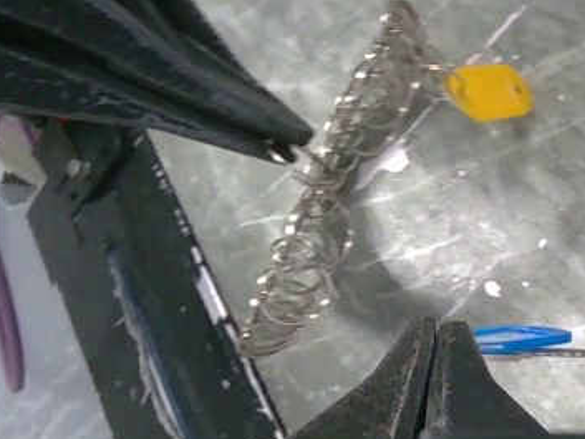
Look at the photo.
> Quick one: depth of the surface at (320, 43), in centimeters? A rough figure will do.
37 centimeters
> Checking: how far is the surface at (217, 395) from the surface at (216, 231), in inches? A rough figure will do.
3 inches
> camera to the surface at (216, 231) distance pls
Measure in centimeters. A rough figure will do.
41 centimeters
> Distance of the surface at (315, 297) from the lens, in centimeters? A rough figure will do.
35 centimeters
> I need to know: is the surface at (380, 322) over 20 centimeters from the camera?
Yes
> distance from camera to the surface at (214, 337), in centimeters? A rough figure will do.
40 centimeters
